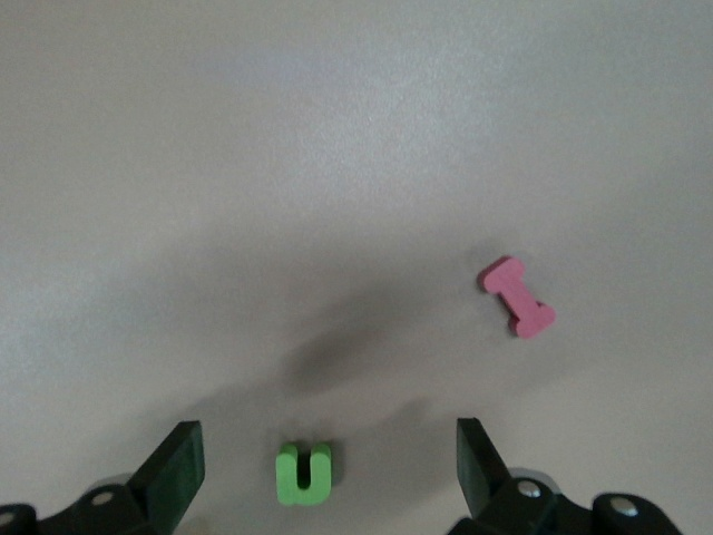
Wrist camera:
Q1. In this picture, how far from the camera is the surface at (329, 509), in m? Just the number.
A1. 0.19

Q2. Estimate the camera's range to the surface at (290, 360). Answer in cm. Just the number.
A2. 18

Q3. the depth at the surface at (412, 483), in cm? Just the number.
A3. 19

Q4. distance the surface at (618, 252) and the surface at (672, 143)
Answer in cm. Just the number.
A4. 5

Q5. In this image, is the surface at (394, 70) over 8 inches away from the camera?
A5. nope

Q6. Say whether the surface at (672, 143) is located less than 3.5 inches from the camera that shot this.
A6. nope

